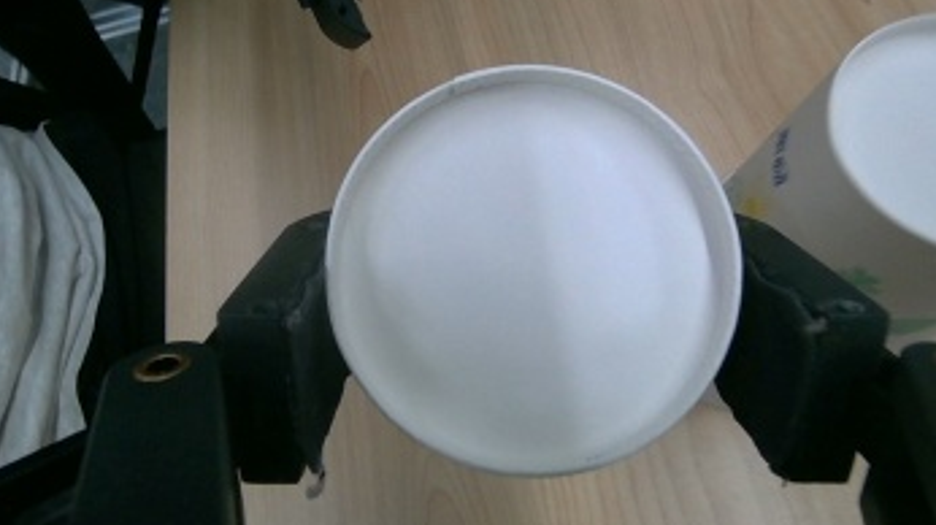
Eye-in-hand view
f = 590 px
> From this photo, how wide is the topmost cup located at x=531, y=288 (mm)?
54
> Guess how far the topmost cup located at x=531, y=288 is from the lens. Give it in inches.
3.2
